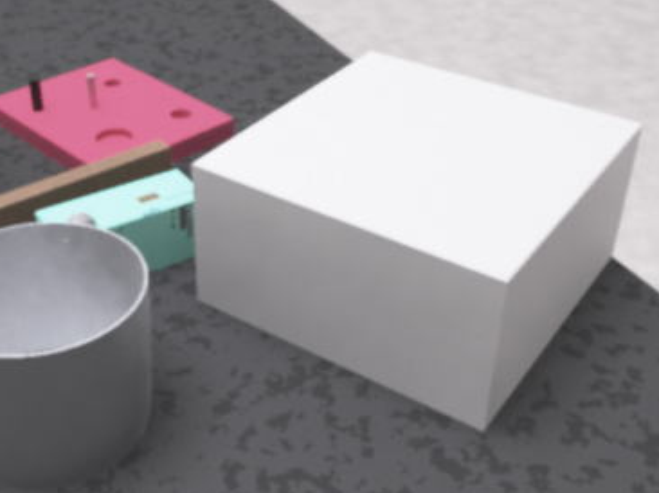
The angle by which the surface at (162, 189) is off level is 0 deg.
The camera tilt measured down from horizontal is 34 deg.
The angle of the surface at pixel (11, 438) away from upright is 3 deg.
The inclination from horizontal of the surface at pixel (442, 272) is 90 deg.
